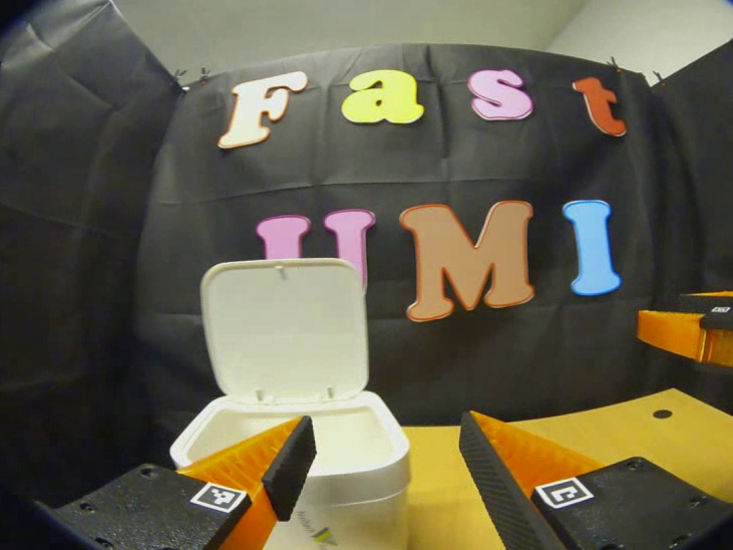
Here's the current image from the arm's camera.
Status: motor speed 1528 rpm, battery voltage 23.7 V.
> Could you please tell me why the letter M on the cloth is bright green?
It isn't green; the M is brown.
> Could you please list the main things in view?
Colourful letters, dark cloth, white lidded box, table, gripper fingers.
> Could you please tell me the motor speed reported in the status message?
The reported motor speed is 1528 rpm.
> Say the depth of the tabletop located at x=627, y=433. Report lengths in centimeters.
42.3 cm
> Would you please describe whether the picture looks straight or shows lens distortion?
It shows wide-angle lens distortion.
